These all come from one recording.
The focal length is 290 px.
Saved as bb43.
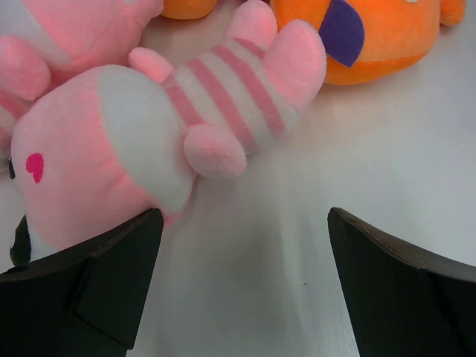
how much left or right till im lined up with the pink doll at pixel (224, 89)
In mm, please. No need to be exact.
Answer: left: 11 mm
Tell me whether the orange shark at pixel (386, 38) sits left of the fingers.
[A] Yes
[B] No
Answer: B
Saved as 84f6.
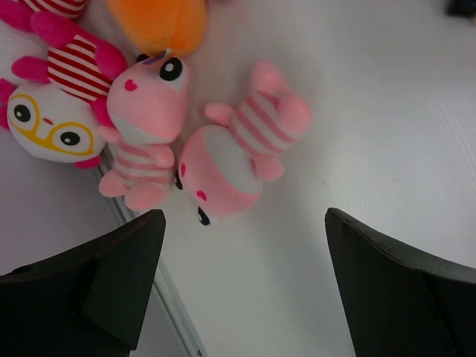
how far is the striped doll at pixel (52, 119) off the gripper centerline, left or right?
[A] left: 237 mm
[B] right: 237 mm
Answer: A
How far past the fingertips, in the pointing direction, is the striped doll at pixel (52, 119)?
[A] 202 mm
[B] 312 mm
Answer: A
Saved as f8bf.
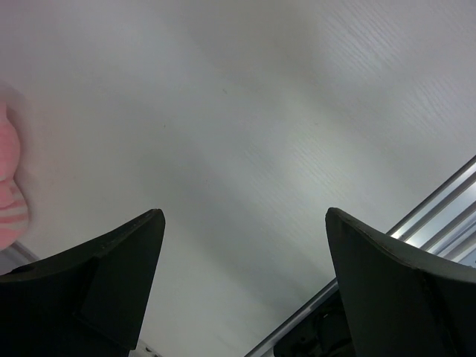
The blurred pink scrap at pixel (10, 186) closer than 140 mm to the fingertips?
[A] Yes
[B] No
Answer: B
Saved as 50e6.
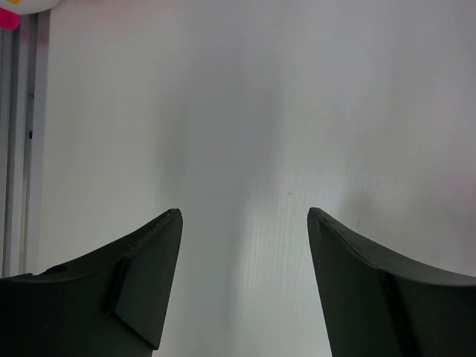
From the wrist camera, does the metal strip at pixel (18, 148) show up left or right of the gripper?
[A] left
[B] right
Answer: A
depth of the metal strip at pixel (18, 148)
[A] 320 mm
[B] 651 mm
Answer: A
